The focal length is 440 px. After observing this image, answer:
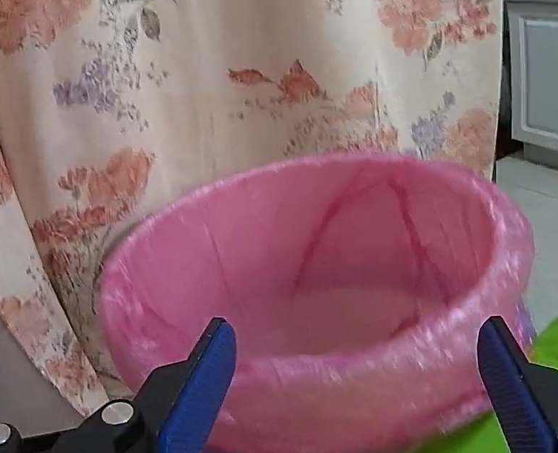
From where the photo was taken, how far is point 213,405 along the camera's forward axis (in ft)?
0.336

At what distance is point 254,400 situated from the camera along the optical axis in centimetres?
14.4

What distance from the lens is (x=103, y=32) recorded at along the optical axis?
0.314 meters

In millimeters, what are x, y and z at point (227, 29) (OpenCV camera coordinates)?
(-54, -185, 391)

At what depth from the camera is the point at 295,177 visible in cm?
35.6

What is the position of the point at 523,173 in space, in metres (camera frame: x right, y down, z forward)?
(1.057, -0.232, 1.719)

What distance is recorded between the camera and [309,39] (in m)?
0.389

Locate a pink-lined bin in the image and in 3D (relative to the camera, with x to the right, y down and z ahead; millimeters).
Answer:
(317,309), at (34, 76, 402)

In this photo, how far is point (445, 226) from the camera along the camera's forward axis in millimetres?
296

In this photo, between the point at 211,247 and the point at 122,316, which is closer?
the point at 122,316

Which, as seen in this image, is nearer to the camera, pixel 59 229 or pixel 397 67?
pixel 59 229

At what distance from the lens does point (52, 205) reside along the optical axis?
0.334 m

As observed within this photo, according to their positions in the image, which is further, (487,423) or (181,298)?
(181,298)

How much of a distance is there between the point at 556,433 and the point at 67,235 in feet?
1.193

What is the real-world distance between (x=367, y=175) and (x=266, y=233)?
0.096 m

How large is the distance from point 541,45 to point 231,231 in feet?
5.695

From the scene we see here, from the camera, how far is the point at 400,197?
325mm

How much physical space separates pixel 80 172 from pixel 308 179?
0.622 ft
